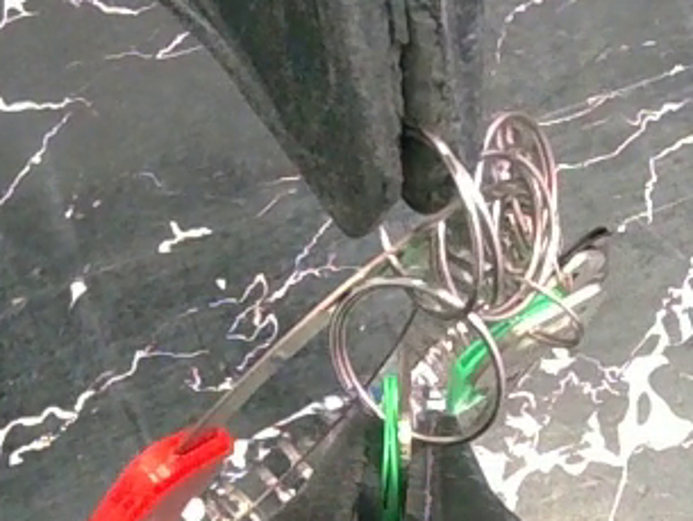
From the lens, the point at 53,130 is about 32 centimeters away.
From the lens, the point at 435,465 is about 12 centimeters away.
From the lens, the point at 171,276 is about 30 centimeters away.
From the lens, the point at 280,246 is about 30 centimeters away.
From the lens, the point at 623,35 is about 32 centimeters away.
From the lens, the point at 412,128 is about 11 centimeters away.
